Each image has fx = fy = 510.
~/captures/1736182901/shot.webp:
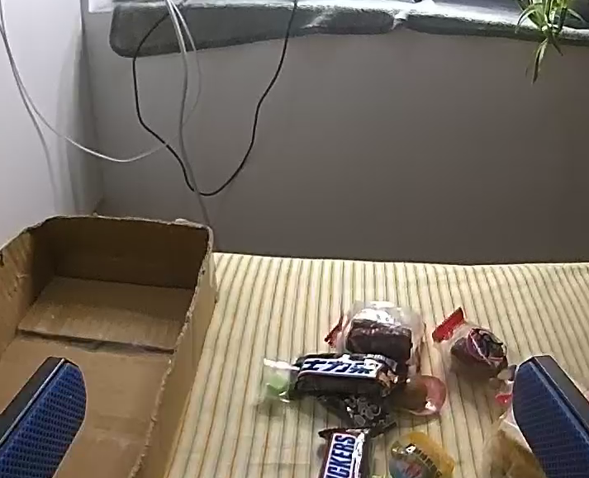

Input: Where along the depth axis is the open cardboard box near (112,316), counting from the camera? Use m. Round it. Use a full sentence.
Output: The photo places the open cardboard box near (112,316) at a depth of 0.39 m.
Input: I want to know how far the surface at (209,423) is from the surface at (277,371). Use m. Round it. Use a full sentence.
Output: The estimated distance from the surface at (277,371) to the surface at (209,423) is 0.06 m.
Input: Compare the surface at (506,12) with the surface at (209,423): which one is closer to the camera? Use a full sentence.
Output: Looking at the surface at (506,12) and the surface at (209,423), the camera sits closer to the surface at (209,423).
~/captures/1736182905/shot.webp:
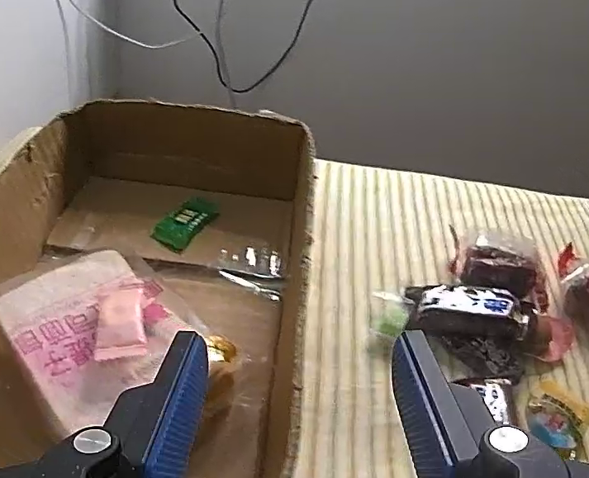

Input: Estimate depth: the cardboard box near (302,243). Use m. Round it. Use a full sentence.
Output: In camera coordinates, the cardboard box near (302,243) has a depth of 0.25 m.
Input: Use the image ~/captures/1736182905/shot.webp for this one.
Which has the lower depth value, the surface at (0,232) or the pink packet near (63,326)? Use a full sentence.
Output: Weighing the surface at (0,232) against the pink packet near (63,326) for camera distance, the nearer is the pink packet near (63,326).
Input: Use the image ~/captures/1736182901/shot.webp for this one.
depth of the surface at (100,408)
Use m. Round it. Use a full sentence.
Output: The camera sees the surface at (100,408) at a depth of 0.31 m.
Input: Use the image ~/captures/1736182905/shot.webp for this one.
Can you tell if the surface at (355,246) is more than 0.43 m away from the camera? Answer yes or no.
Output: no
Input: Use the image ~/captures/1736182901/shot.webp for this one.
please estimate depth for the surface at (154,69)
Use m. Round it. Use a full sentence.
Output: From the lens, the surface at (154,69) is about 0.71 m away.
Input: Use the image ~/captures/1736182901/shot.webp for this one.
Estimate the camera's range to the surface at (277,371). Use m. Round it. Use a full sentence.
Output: Looking through the camera, the surface at (277,371) is about 0.35 m away.
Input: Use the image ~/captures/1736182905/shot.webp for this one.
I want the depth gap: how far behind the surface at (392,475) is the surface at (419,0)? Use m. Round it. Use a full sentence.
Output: Taking the surface at (392,475) as the reference, the surface at (419,0) is farther away by 0.39 m.
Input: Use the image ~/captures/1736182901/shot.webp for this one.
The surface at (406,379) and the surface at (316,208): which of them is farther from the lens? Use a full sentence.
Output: Of the surface at (406,379) and the surface at (316,208), the one with the larger depth is the surface at (316,208).
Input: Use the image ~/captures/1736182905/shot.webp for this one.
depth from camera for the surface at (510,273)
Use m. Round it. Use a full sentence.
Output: The scene depth at the surface at (510,273) is 0.29 m.
